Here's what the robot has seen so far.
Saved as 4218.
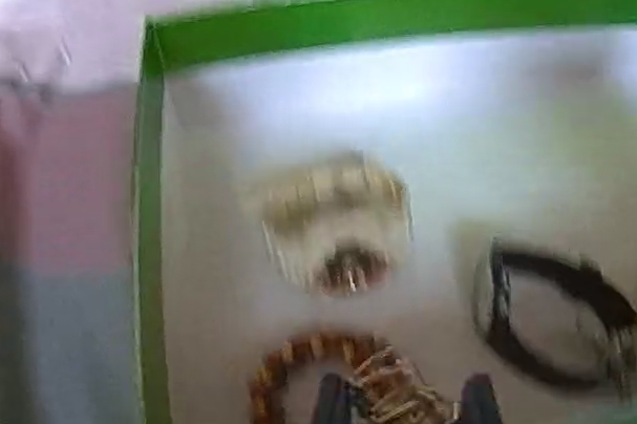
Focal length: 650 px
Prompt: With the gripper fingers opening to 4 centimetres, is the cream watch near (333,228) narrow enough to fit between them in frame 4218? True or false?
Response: false

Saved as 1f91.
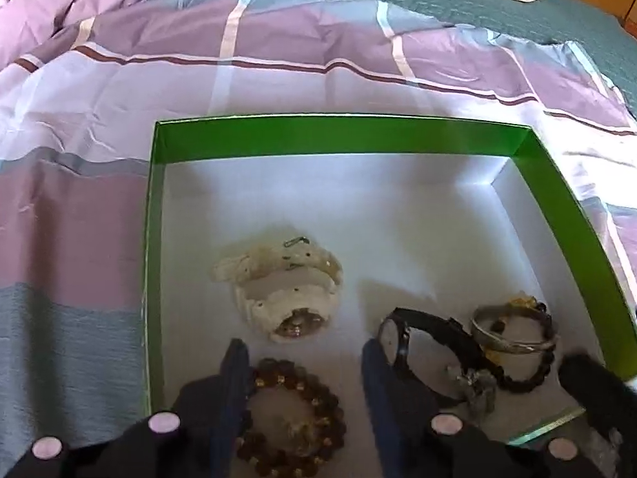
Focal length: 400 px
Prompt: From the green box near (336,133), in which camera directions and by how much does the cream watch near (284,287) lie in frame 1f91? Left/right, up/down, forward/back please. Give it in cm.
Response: 3.1 centimetres left, 9.6 centimetres down and 3.3 centimetres back

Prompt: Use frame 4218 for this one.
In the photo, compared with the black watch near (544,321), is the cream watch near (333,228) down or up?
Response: up

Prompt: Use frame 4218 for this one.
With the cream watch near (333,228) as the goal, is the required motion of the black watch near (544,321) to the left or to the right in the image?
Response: left

